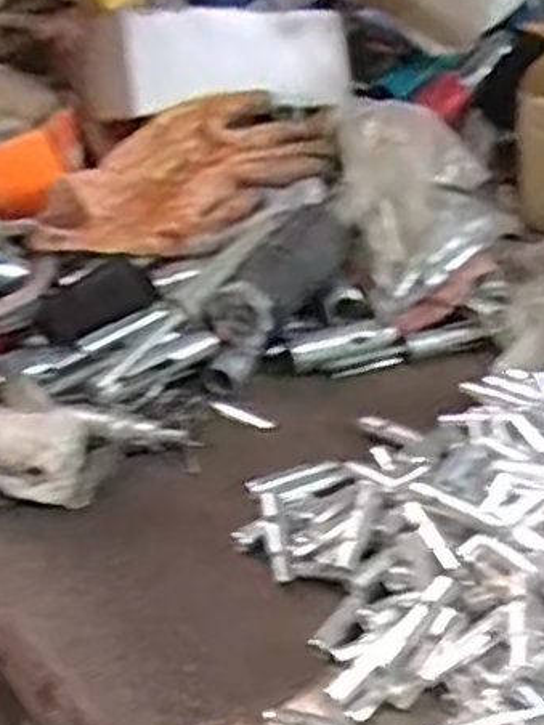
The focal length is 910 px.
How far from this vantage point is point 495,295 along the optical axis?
0.611 metres

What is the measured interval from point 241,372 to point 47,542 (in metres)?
0.166

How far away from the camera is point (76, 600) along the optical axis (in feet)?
1.541

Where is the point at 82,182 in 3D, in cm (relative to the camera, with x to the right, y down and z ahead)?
(-11.1, -10.4, 61.6)

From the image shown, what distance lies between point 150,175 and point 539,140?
27.3cm

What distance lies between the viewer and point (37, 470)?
1.693 feet

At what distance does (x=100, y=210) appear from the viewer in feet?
2.056

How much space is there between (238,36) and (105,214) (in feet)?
0.543

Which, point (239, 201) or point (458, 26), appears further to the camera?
point (458, 26)

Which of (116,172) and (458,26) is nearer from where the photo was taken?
(116,172)

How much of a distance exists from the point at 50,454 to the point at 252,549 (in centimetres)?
12.7

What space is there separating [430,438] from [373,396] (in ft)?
0.240

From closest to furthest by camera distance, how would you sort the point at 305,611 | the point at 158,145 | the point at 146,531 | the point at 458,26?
the point at 305,611
the point at 146,531
the point at 158,145
the point at 458,26

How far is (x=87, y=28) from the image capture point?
0.691 metres

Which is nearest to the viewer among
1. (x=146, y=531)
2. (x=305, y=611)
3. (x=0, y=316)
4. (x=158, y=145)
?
(x=305, y=611)

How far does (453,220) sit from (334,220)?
0.079 metres

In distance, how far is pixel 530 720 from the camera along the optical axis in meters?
0.340

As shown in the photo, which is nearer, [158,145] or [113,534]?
[113,534]

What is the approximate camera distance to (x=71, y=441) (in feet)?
1.754

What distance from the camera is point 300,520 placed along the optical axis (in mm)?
475

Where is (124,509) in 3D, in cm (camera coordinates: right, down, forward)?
(-8.1, 8.4, 52.0)

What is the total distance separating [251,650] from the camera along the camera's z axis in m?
0.427

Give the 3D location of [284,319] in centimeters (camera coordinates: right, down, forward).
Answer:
(1.0, -2.4, 61.5)
